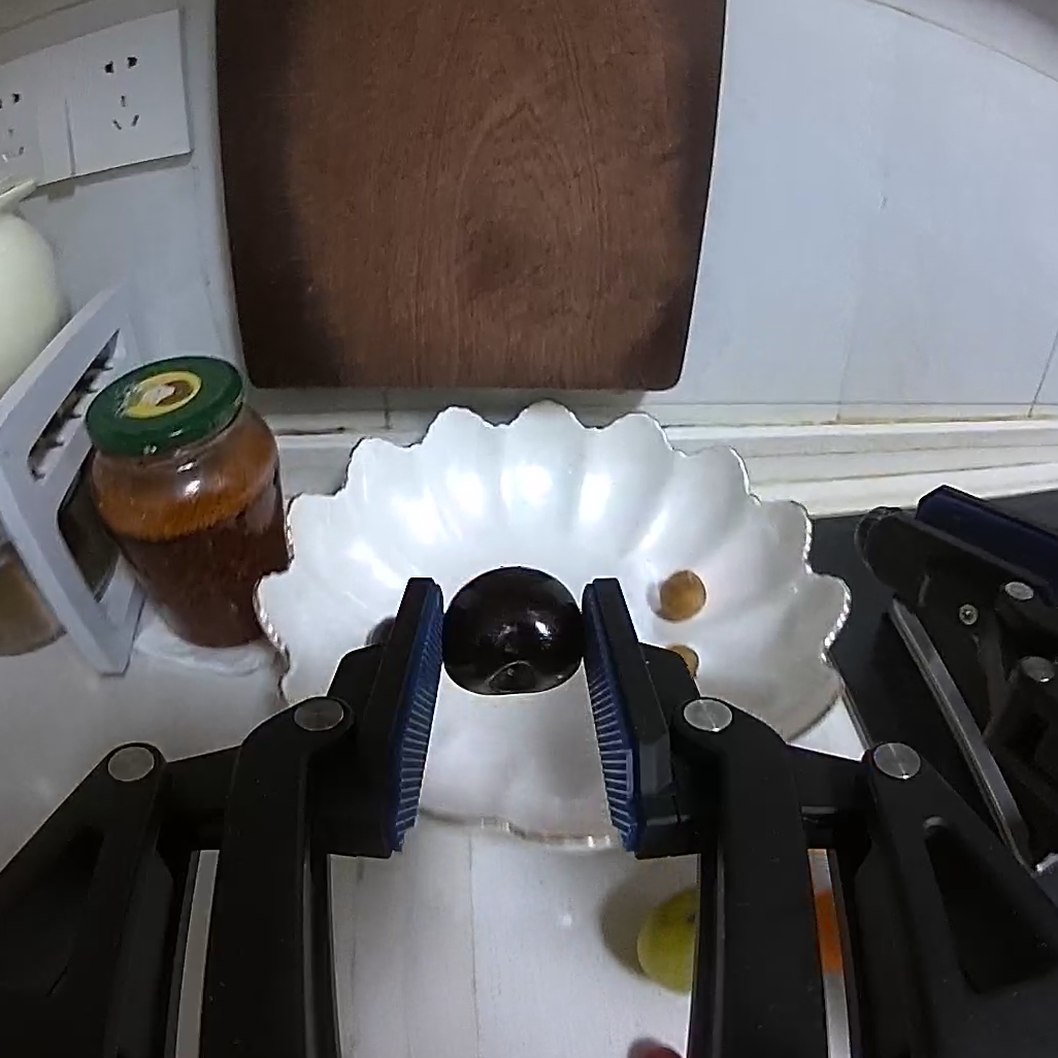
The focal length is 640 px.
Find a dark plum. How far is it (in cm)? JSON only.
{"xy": [514, 647], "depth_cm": 11.7}
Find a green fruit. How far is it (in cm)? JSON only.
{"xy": [670, 937], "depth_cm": 16.9}
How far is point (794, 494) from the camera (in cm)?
44.5
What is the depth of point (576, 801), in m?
0.241
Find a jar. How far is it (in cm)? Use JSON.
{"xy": [176, 498], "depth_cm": 26.0}
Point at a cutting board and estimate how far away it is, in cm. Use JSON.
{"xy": [467, 73], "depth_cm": 28.1}
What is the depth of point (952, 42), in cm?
28.7
